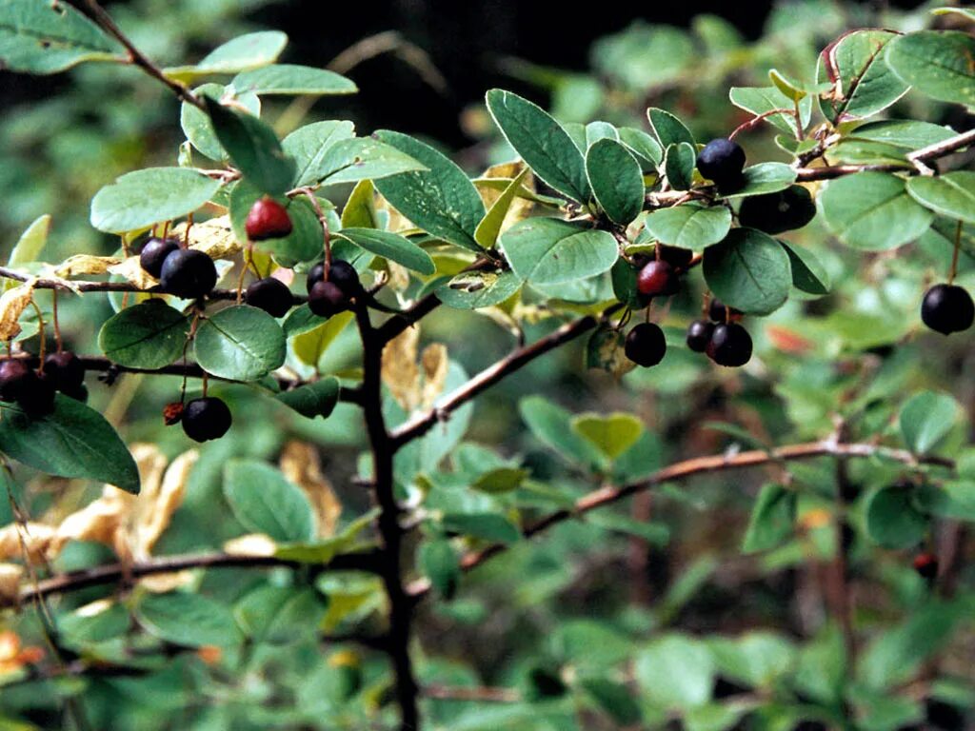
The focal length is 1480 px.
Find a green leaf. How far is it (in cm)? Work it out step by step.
Pixel: (150, 198)
Edges: (91, 213), (218, 181)
Span in pixels = √((218 - 91)² + (213 - 181)²) = 131 px
True span ≈ 1.7 cm
Distance from the camera = focal length · true span / span in pixels = 1480 · 1.7 / 131 = 19.2 cm
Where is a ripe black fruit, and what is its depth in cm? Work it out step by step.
Pixel: (778, 210)
Edges: (738, 216), (815, 205)
Span in pixels = √((815 - 738)² + (216 - 205)²) = 78 px
True span ≈ 1.1 cm
Distance from the camera = focal length · true span / span in pixels = 1480 · 1.1 / 78 = 20.9 cm
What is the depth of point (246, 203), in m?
0.19
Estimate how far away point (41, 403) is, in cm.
21.2
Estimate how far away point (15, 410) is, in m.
0.21
